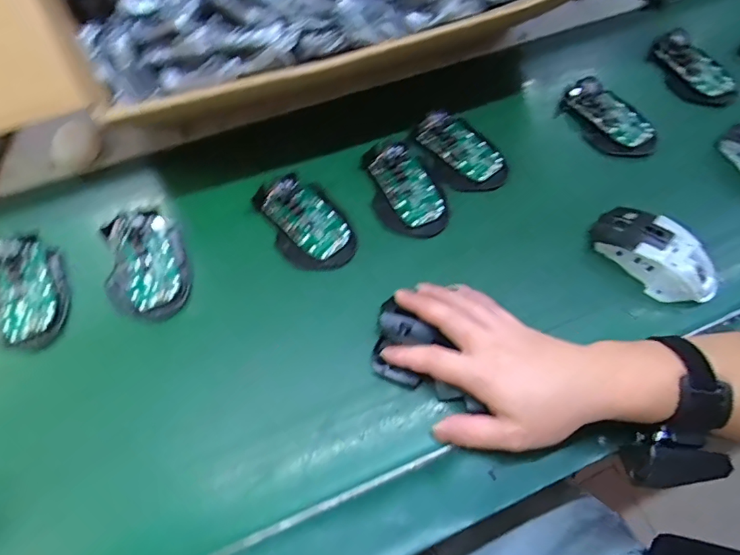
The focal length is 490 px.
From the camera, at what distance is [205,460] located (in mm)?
412

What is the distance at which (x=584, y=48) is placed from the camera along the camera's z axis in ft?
1.99

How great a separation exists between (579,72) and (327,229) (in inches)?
16.42

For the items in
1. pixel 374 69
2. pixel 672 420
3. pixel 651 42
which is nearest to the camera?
pixel 672 420

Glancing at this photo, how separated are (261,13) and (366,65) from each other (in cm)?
11.3

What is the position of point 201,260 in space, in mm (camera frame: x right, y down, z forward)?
(-161, -16, 462)

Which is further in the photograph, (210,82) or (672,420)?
(210,82)

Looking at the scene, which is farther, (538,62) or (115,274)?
(538,62)

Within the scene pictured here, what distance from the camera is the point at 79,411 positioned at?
0.40 metres

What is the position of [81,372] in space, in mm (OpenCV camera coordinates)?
(-245, 81, 413)

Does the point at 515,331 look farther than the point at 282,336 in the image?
No

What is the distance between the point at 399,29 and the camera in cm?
46.7

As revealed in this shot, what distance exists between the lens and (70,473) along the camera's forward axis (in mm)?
383

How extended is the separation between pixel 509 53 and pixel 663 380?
0.42 meters

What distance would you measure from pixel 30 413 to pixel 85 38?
321 millimetres

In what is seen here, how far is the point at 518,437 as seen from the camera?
13.83 inches

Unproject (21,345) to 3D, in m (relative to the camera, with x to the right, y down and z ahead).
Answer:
(-0.298, 0.058, 0.415)

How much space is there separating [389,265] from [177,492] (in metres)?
0.27

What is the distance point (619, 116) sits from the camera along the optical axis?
54.1 cm

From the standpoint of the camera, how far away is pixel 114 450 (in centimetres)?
40.0

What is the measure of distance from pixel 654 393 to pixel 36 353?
1.611 ft

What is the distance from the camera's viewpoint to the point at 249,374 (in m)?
0.44

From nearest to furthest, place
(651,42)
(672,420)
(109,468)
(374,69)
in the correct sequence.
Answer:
(672,420) → (109,468) → (374,69) → (651,42)
